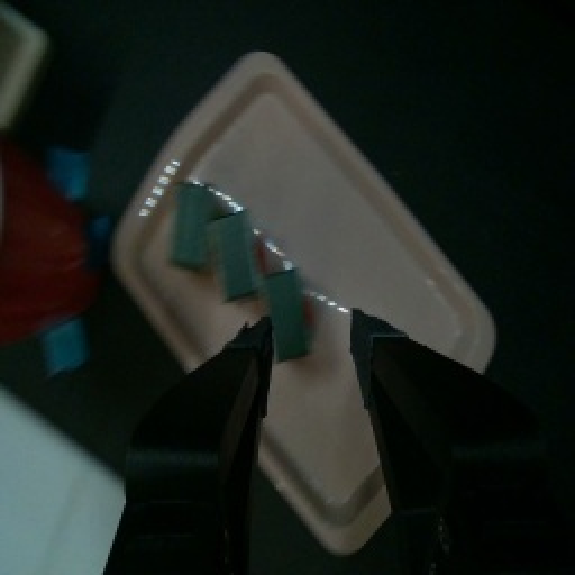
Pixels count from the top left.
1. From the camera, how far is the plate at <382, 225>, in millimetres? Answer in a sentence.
The depth of the plate at <382, 225> is 226 millimetres.
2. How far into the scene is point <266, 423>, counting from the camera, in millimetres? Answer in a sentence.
Relative to the camera, point <266, 423> sits at a depth of 220 millimetres.
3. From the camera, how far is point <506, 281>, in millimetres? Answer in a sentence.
The camera depth at point <506, 281> is 224 millimetres.
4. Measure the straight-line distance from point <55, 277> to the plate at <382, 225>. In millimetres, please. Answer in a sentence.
The 3D distance between point <55, 277> and the plate at <382, 225> comes to 188 millimetres.
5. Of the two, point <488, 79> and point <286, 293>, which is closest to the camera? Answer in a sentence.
Of point <488, 79> and point <286, 293>, the lower depth value goes to point <286, 293>.
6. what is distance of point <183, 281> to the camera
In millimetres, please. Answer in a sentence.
The depth of point <183, 281> is 226 millimetres.
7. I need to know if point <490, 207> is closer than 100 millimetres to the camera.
no
